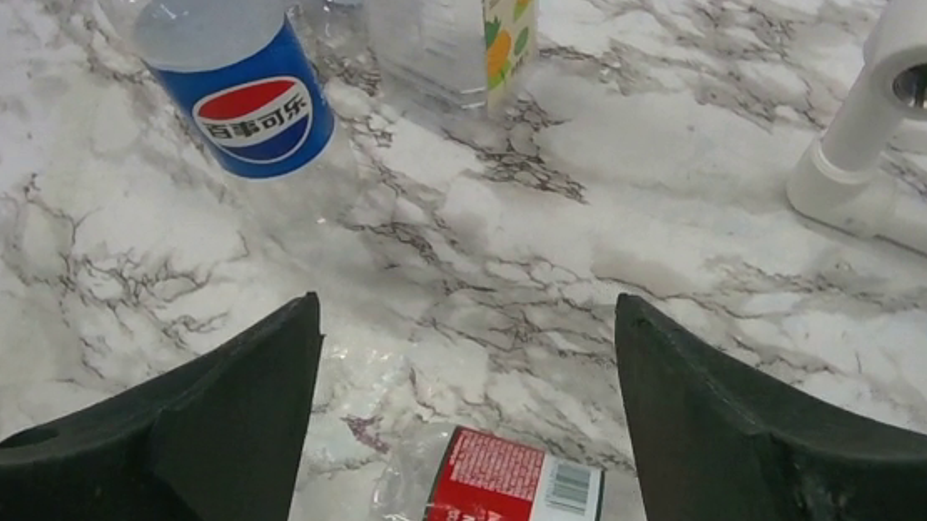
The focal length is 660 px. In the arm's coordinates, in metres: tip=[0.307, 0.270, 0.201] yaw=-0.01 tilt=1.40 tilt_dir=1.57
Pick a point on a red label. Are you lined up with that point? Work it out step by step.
Red label: pixel (478, 515)
Where the gripper would land, going straight down: (502, 448)
Gap right in the picture ≈ -0.009 m
Gap up in the picture ≈ -0.027 m
Picture right, in the arm's axes = (cos(yaw), sin(yaw)) = (cos(-0.01), sin(-0.01)) = (1.000, -0.010)
Picture up, in the arm's axes = (-sin(yaw), cos(yaw)) = (0.010, 1.000)
Move = gap right × picture right + gap up × picture up = -0.009 × (1.000, -0.010) + (-0.027) × (0.010, 1.000) = (-0.009, -0.027) m
Goal = tip + move = (0.307, 0.270) + (-0.009, -0.027) = (0.298, 0.243) m
Length of the move = √((-0.009)² + (-0.027)²) = 0.028 m
Lined up (within 0.02 m)? 0.028 ≥ 0.02, so no
